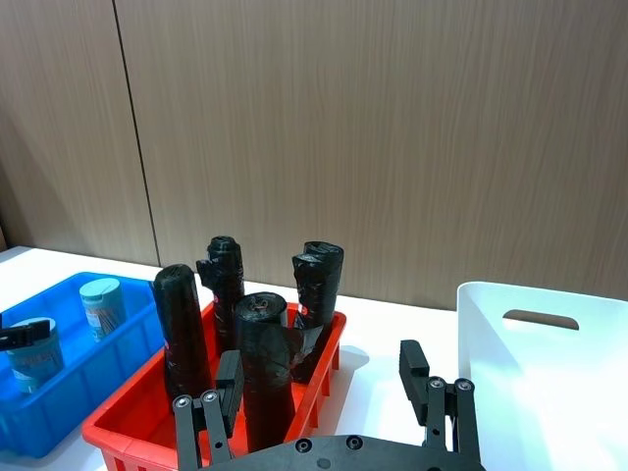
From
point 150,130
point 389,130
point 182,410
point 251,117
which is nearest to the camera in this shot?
point 182,410

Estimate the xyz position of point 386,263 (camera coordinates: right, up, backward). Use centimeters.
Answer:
(11.7, -4.4, -61.6)

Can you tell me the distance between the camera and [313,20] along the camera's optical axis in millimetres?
522

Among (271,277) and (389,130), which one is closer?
(389,130)

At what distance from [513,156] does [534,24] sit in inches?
6.08

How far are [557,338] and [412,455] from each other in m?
0.428

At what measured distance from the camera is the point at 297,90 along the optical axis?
0.562 meters

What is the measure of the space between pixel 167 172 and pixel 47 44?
0.299m

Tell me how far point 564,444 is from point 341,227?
38.3 cm

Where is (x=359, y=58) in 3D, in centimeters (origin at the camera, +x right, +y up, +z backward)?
(6.4, 24.1, -52.1)

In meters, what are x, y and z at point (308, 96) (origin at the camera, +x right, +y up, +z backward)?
(-0.006, 0.203, -0.561)

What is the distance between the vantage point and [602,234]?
1.654 feet

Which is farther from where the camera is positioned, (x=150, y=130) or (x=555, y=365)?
(x=150, y=130)

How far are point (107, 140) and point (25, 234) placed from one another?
354mm

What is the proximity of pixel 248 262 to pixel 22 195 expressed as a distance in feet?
1.747

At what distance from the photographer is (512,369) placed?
1.524 ft

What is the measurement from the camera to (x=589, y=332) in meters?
0.427

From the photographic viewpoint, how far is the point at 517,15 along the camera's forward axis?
1.472ft

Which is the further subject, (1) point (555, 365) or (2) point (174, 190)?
(2) point (174, 190)

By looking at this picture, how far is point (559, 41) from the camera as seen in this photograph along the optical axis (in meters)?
0.446

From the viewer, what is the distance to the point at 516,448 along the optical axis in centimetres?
37.6

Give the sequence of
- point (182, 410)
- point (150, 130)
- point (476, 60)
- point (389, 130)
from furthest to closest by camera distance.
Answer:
point (150, 130) → point (389, 130) → point (476, 60) → point (182, 410)

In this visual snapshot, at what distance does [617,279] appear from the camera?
0.518 m
